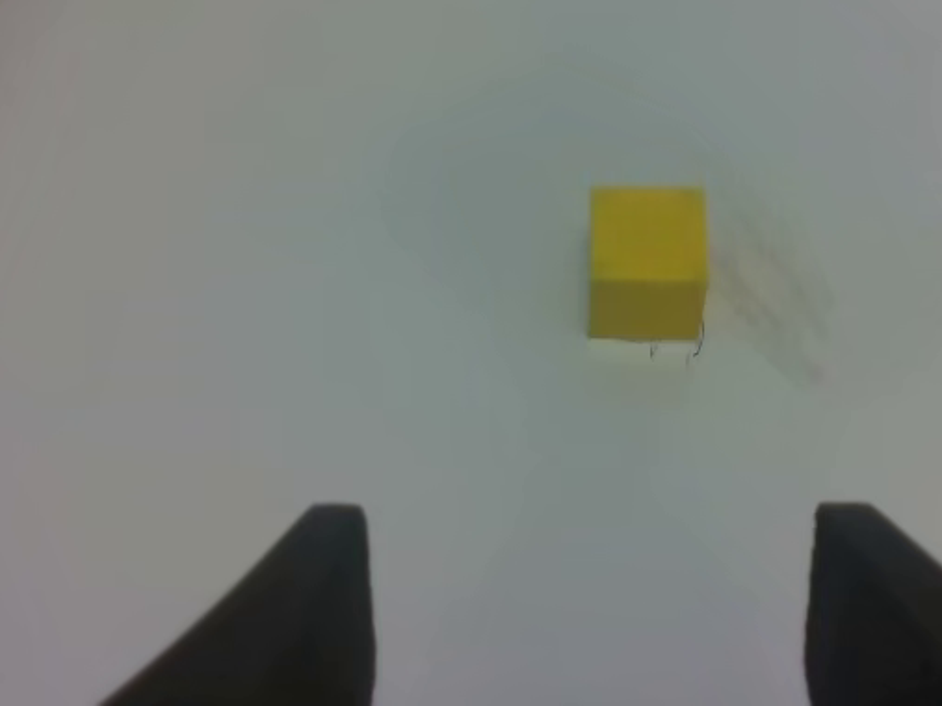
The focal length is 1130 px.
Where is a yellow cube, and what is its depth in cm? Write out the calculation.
Position in the image: (649, 268)
Edges: (648, 188), (648, 340)
Apparent size = 340 - 188 = 152 px
Actual size: about 5.3 cm
Depth = focal length * actual size / apparent size = 1130 * 5.3 / 152 = 39.4 cm
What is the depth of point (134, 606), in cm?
34.8
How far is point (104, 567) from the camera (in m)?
0.355
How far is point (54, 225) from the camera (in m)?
0.430
